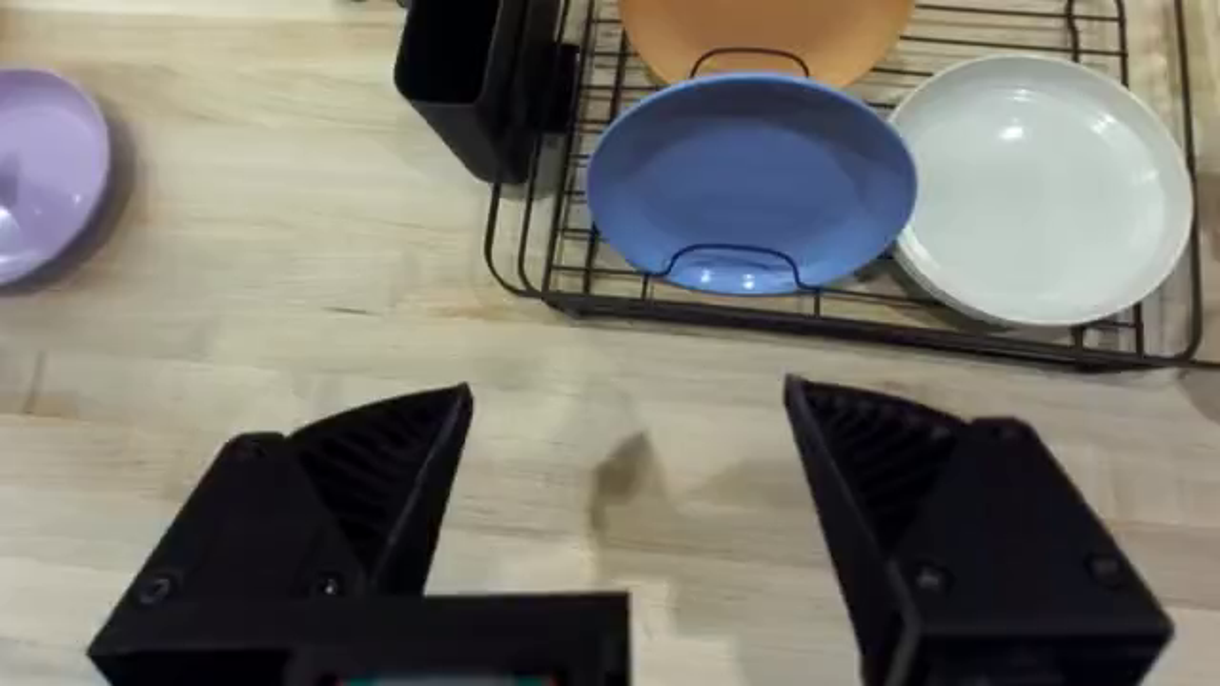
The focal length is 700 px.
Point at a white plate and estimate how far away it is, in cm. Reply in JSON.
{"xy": [1041, 181], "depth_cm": 43.7}
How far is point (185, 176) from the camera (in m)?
0.52
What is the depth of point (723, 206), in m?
0.41
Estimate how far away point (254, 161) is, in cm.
51.4
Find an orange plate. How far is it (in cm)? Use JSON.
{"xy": [765, 29], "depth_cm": 45.0}
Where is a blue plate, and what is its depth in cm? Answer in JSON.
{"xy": [750, 181], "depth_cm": 39.1}
